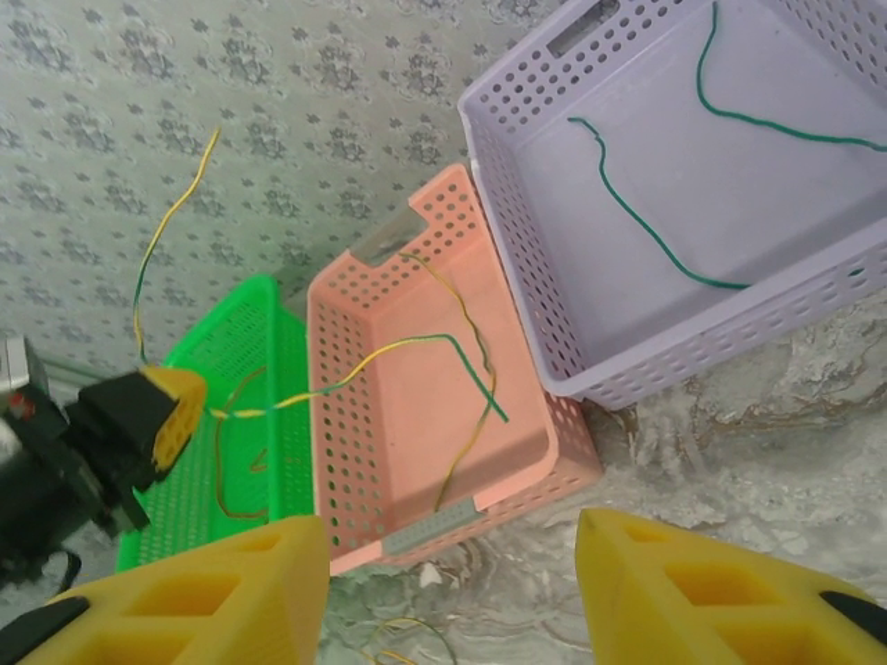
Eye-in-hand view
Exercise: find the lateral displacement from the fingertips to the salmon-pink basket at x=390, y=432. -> left: 5.2 centimeters
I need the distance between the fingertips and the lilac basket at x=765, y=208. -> about 36.7 centimeters
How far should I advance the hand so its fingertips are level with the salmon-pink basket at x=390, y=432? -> about 35.6 centimeters
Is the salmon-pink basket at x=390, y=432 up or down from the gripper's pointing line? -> down
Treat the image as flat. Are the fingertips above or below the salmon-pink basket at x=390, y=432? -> below
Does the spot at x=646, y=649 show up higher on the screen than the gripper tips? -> no
